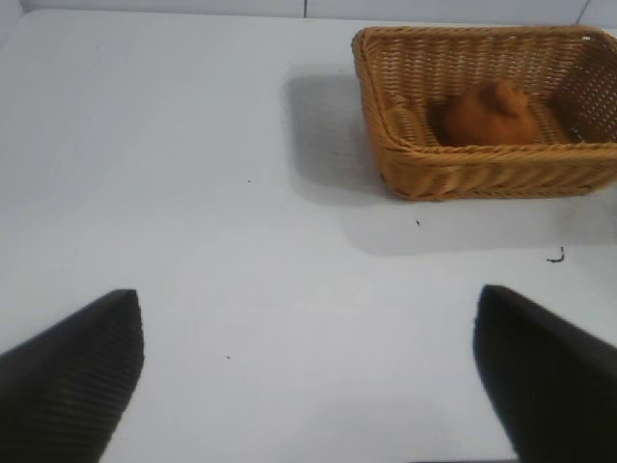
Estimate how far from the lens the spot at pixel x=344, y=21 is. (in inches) 26.9 inches.
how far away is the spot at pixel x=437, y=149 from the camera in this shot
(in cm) 40.8 centimetres.
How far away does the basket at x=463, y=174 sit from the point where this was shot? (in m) 0.431 metres.
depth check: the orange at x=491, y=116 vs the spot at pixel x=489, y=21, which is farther The spot at pixel x=489, y=21.
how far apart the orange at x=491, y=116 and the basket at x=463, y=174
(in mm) 83 millimetres.
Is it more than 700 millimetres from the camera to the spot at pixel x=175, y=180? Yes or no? No.
